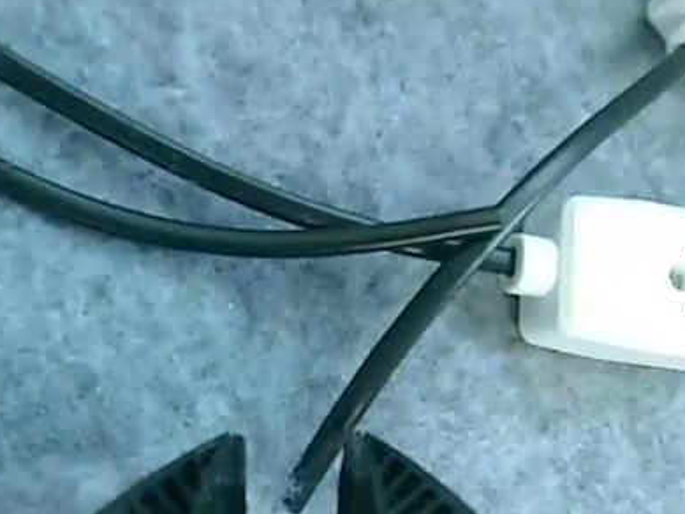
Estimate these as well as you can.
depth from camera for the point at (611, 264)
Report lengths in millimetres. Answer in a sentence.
The depth is 145 mm.
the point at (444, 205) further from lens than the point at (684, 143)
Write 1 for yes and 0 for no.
0
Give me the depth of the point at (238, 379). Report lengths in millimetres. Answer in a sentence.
That's 136 mm.
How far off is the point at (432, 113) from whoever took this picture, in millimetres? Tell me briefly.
158 mm from the camera.
